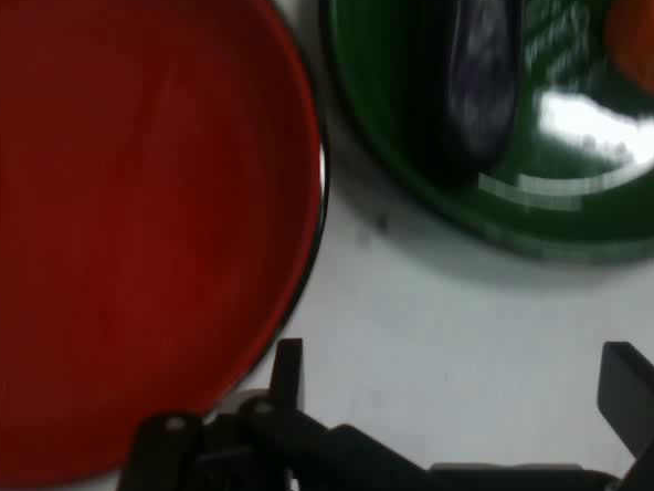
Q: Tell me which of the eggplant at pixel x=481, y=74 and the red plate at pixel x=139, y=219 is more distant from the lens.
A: red plate
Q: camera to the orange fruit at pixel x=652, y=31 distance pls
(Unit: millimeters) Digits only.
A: 275
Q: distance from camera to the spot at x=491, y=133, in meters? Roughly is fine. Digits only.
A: 0.26
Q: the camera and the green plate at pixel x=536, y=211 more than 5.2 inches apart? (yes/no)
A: yes
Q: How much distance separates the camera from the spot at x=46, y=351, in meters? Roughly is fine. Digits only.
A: 0.29
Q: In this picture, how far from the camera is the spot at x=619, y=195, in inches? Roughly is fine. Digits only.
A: 12
